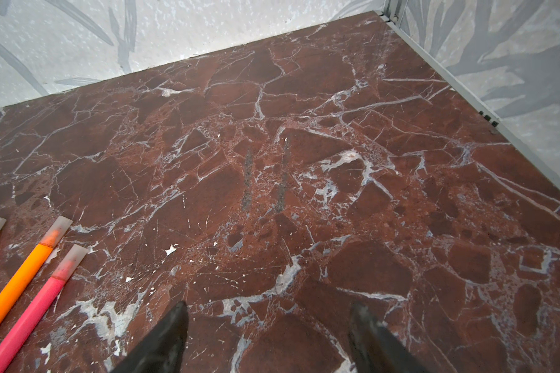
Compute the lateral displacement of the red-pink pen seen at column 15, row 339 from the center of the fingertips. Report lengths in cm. left: 24.1 cm
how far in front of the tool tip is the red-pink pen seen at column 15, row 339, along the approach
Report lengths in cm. 6.3 cm
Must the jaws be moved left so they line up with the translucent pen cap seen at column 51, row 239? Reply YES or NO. YES
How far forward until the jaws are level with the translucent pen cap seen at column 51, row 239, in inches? 5.8 in
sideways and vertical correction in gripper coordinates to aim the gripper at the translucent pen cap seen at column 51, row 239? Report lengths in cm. left: 25.9 cm / down: 7.9 cm
